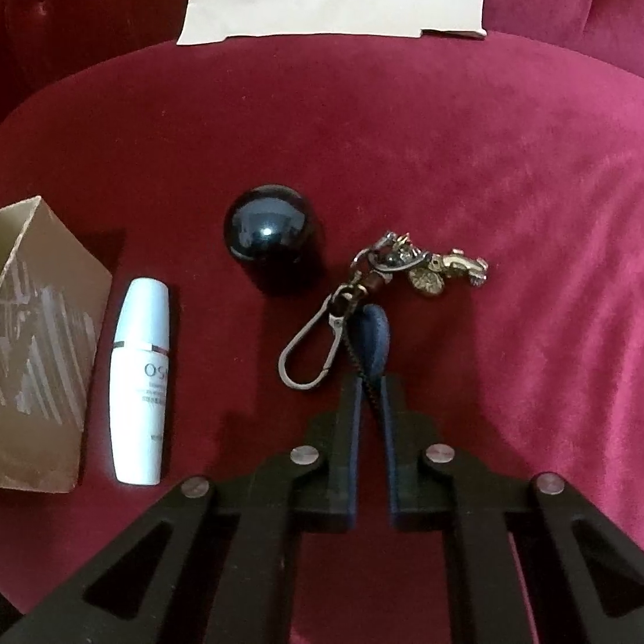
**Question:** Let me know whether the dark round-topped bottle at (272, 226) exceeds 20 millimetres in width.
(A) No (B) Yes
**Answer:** B

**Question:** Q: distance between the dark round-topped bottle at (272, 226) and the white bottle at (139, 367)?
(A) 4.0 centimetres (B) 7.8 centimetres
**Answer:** B

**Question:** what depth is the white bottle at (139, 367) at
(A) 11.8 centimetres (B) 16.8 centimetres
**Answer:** A

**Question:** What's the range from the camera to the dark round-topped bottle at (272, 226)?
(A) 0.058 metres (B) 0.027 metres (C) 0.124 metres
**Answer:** C

